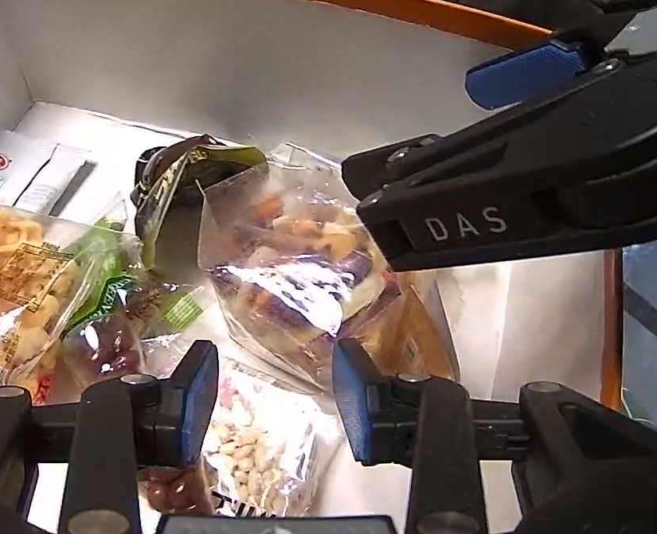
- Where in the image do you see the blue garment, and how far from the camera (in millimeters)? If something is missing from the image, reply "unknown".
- unknown
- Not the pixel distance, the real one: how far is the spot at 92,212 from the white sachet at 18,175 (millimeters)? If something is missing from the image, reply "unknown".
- 48 mm.
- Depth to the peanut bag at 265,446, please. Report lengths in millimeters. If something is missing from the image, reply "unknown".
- 202 mm.
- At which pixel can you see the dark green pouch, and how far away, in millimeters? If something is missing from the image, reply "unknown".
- 185,183, 232 mm
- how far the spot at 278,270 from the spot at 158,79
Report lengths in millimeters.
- 140 mm.
